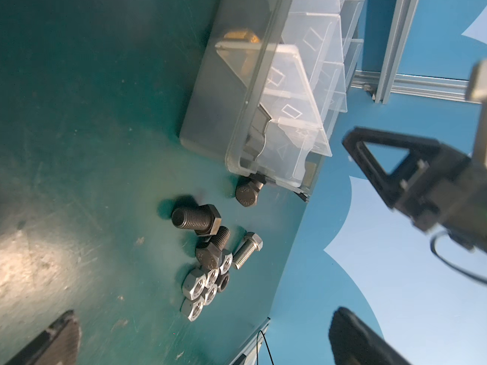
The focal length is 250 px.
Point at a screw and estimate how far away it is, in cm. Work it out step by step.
Pixel: (252, 245)
Opposite edges: (234, 265), (258, 235)
Apparent size = √((258 - 234)² + (265 - 235)²) = 38 px
True size ≈ 5.0 cm
Depth = focal length × true size / apparent size = 250 × 5.0 / 38 = 32.9 cm
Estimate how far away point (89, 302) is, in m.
0.149
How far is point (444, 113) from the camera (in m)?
0.588
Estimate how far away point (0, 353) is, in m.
0.114
